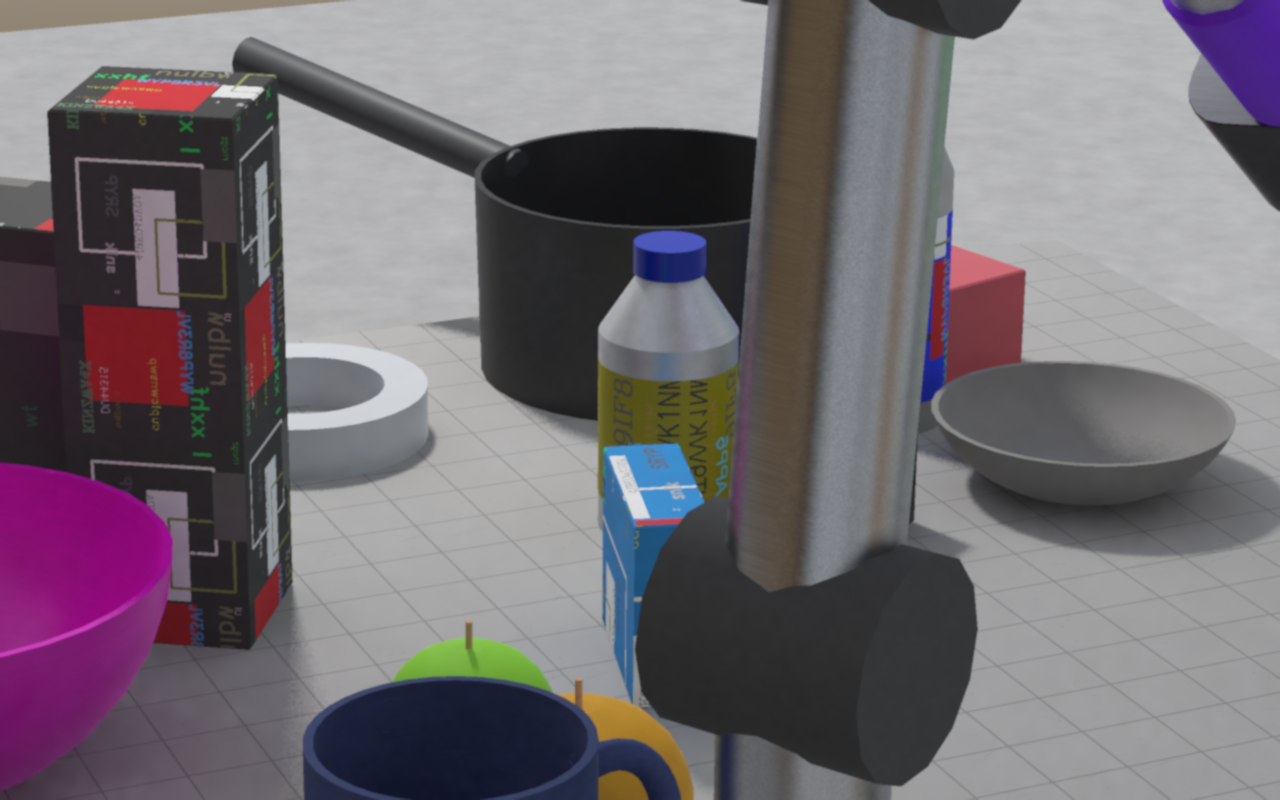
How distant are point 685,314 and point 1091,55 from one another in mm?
4330

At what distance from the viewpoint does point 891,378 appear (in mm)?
868

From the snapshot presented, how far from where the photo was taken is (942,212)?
1484mm

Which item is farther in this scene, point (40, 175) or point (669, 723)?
point (40, 175)

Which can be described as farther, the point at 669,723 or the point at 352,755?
the point at 669,723

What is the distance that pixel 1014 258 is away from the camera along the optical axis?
1.762 metres

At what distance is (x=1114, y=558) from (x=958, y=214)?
336.7cm

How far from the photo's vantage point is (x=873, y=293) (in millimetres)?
858

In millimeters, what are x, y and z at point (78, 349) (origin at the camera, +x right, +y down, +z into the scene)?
(-212, -19, 1251)

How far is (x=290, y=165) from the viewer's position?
4.921 meters

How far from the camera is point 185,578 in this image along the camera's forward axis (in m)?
1.277

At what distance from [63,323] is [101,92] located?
88 millimetres

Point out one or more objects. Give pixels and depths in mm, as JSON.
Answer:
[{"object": "box", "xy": [180, 327], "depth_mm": 1242}]

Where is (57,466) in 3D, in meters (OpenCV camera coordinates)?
(-0.230, 0.026, 1.305)

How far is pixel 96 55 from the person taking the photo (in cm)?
552.6

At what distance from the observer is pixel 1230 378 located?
1588mm

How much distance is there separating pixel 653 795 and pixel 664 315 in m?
0.380

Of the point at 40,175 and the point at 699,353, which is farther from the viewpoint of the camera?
the point at 40,175
